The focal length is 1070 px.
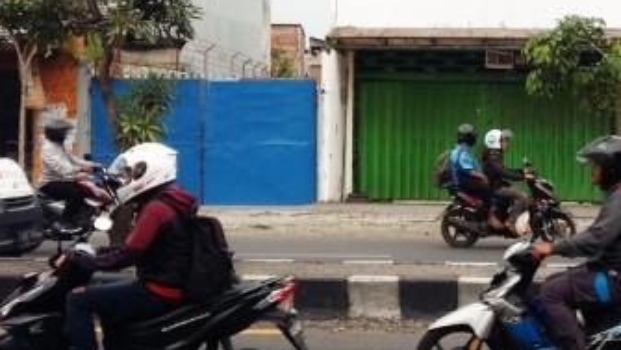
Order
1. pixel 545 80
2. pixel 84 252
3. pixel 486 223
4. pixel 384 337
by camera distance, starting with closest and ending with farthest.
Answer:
1. pixel 84 252
2. pixel 384 337
3. pixel 486 223
4. pixel 545 80

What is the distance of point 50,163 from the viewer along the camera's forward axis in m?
11.9

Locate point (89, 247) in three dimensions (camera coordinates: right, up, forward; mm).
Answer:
(-1047, -342, 5405)

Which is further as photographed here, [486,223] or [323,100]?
[323,100]

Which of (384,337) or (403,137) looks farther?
(403,137)

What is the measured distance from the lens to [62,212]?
11.8 meters

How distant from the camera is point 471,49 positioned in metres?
18.1

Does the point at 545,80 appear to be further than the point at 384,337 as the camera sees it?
Yes

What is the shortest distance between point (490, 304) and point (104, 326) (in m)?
1.92

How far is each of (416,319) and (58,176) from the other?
16.5 feet

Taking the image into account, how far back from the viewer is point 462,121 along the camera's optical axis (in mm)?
18587

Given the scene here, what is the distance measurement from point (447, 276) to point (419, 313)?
46 centimetres

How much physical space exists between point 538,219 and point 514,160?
22.4 ft

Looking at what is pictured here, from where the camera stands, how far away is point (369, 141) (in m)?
19.1

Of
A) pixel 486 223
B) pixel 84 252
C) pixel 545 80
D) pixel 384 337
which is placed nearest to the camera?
pixel 84 252

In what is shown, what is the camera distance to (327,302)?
863 centimetres

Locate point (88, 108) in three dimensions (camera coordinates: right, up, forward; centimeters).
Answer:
(-381, 118, 1932)

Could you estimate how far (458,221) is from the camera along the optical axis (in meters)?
12.9

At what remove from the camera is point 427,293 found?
27.8 feet

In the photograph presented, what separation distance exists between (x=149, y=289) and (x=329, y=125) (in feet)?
44.8

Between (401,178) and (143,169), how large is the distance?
1397 cm

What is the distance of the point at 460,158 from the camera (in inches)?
495

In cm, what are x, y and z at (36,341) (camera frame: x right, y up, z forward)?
(-128, -79, 540)
